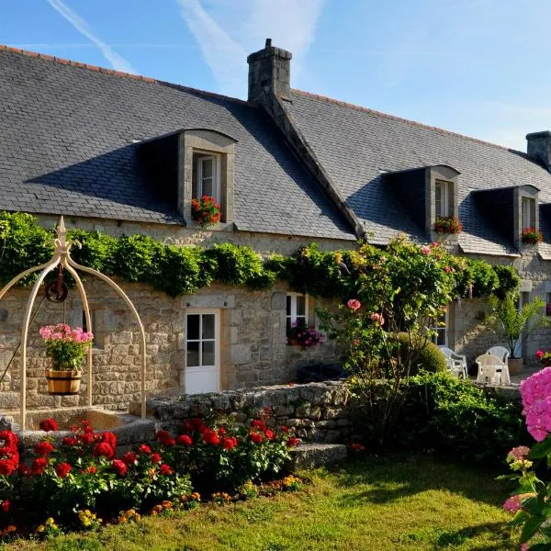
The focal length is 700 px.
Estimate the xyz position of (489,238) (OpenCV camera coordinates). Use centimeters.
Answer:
(533, -93, 1753)

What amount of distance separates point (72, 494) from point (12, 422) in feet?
4.09

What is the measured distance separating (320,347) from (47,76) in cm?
724

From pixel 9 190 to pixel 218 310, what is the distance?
3.96 meters

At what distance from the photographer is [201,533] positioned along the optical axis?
5.72 metres

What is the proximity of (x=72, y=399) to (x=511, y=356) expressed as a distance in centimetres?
1112

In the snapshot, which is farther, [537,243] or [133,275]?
[537,243]

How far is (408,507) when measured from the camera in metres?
6.48

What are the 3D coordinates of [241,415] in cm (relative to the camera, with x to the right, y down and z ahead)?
(-37, 155, 779)

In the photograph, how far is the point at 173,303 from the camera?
1148cm

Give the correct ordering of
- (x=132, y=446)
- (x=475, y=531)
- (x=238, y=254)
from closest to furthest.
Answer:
(x=475, y=531)
(x=132, y=446)
(x=238, y=254)

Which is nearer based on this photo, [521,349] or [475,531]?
[475,531]

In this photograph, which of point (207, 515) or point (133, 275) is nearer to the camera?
point (207, 515)

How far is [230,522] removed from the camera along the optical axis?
6.03m

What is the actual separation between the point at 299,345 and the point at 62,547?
26.6 ft

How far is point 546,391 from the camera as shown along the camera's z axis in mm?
3635

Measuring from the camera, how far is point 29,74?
12.9 m

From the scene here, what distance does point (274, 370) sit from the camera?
41.6 feet

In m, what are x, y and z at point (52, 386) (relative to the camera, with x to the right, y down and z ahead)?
(-2.42, 1.20, 7.63)

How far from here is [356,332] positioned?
8.98m

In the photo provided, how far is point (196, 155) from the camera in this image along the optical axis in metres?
12.7

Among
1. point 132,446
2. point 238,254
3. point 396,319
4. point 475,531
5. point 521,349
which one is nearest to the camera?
point 475,531

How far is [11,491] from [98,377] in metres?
4.73
